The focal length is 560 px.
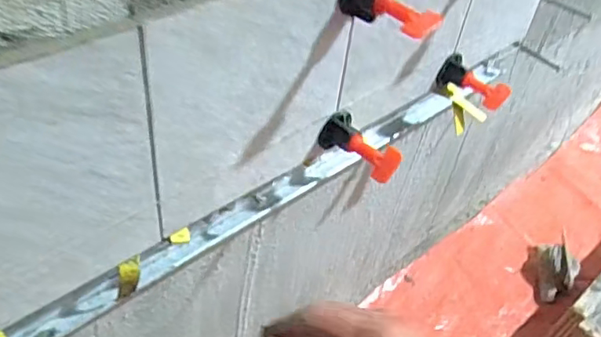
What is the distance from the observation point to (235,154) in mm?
350

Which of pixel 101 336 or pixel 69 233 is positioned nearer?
pixel 69 233

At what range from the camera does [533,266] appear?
2.807 ft

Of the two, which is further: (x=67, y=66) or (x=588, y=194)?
(x=588, y=194)

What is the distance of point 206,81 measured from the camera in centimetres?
29.7

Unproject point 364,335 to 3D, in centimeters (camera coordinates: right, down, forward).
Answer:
(3.4, 8.9, 29.8)

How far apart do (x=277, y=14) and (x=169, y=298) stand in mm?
250

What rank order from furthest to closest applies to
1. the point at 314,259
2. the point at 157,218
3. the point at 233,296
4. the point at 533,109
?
the point at 533,109 > the point at 314,259 > the point at 233,296 > the point at 157,218

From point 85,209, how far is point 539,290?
736mm

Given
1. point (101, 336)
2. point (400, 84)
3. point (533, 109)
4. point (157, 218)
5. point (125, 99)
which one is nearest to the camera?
point (125, 99)

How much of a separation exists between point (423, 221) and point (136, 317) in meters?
0.463

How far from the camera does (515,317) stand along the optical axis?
2.586ft

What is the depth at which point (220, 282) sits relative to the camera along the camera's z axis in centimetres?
48.7

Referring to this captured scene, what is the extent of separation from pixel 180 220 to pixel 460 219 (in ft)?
2.141

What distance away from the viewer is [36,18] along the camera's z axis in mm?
239

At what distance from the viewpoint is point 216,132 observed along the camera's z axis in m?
0.326

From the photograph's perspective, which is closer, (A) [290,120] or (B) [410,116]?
(A) [290,120]

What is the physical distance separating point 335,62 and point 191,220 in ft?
0.459

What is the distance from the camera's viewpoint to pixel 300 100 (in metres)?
0.367

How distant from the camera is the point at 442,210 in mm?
813

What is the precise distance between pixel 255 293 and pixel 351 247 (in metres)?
0.157

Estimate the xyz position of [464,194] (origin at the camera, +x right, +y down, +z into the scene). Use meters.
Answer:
(0.249, 0.040, 0.850)

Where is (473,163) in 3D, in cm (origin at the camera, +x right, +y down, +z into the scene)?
(24.6, -0.7, 79.7)
